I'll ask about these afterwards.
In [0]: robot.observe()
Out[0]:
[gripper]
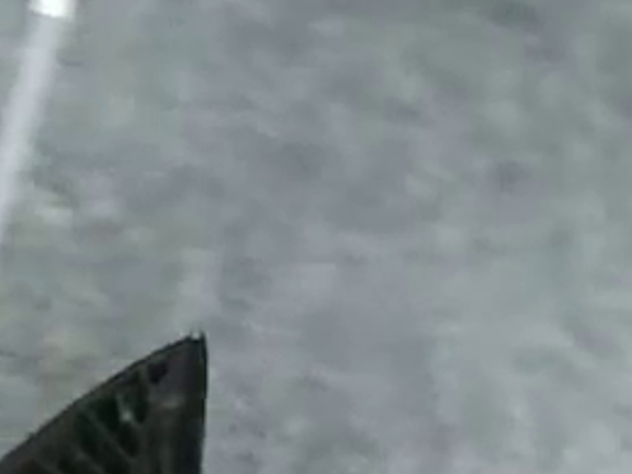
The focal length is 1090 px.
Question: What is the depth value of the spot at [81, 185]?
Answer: About 19.7 cm

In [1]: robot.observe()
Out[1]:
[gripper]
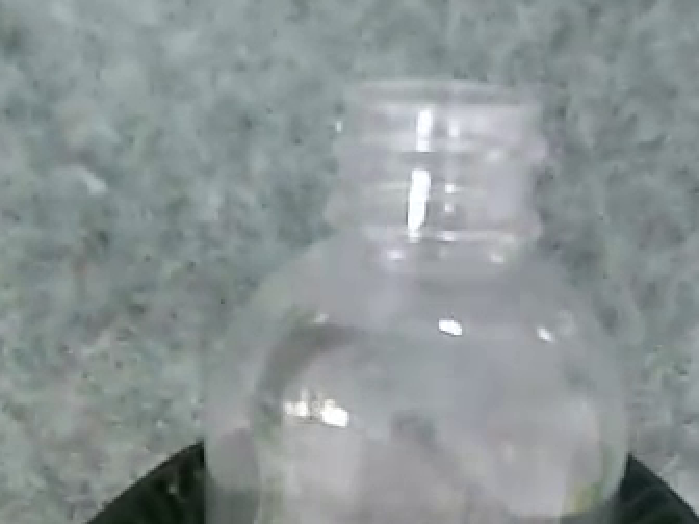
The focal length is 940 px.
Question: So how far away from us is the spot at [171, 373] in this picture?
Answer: About 13.1 cm

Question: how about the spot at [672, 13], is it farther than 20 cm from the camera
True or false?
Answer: False

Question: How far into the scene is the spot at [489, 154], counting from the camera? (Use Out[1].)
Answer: About 11.6 cm

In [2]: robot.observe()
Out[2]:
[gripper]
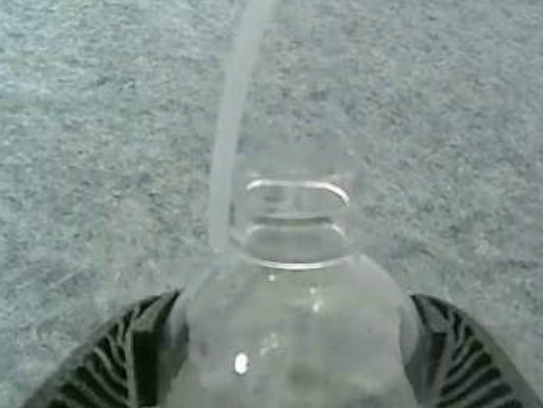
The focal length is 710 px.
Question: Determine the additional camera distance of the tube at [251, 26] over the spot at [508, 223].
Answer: About 5.4 cm

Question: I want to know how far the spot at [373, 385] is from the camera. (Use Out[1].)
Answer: About 11.1 cm

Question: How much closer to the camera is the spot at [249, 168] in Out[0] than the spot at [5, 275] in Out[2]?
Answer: 5.3 cm

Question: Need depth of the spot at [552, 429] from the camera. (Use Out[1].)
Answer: About 11.3 cm

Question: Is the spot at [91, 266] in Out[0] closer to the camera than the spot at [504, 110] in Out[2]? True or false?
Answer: True

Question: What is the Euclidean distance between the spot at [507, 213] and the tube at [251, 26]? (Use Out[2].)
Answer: About 15.9 cm

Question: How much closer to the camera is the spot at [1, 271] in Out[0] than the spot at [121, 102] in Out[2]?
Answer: 11.5 cm

